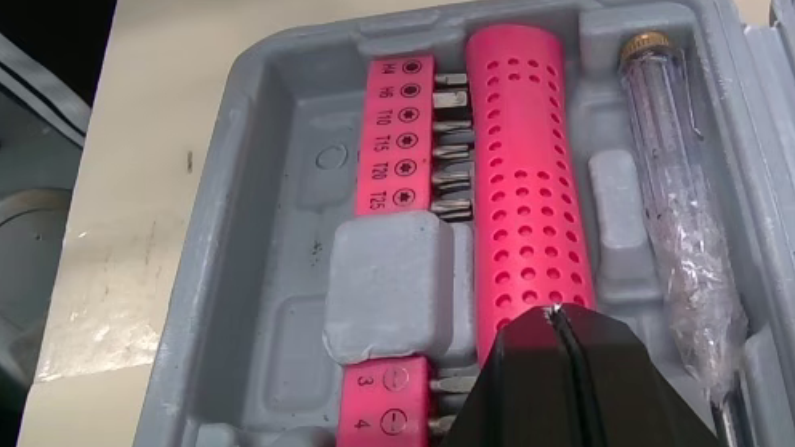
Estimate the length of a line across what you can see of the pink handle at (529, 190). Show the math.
Physical size ~ 2.1 cm
Endpoints: (475, 193), (576, 189)
Apparent size = sqrt((576 - 475)**2 + (193 - 189)**2) = 101 px
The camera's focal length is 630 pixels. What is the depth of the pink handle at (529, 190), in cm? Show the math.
Depth = focal length * physical size / apparent size = 630 * 2.1 / 101 = 13.1 cm
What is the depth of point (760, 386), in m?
0.105
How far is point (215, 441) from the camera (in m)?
0.115
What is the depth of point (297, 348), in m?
0.135
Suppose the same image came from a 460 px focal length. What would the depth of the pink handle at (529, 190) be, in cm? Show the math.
Depth = focal length * physical size / apparent size = 460 * 2.1 / 101 = 9.6 cm
